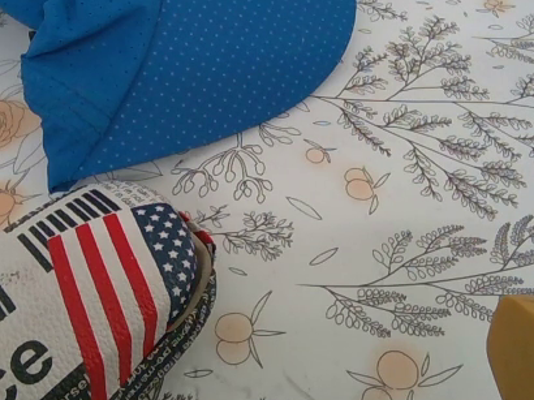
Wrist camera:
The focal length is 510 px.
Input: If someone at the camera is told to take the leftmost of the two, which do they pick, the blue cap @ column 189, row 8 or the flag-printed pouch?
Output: The flag-printed pouch
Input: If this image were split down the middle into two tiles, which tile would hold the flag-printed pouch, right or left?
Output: Left
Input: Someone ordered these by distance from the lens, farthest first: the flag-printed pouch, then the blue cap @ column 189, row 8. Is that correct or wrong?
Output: Wrong
